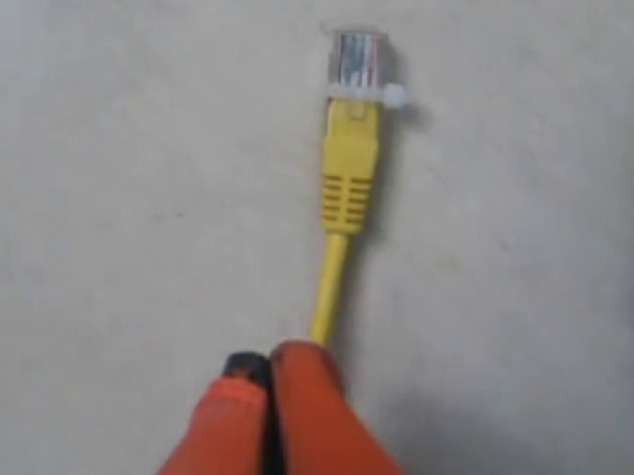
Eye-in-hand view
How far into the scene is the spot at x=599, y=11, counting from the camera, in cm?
Looks like 16.3 centimetres.
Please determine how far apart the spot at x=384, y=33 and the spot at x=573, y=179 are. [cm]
Straight line: 5.1 centimetres.
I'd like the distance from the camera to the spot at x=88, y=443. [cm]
Around 16.7 centimetres.
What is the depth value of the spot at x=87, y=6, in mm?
That's 155 millimetres.
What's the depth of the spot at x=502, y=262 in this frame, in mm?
Somewhere near 169 millimetres.
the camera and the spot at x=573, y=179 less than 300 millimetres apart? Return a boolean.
True
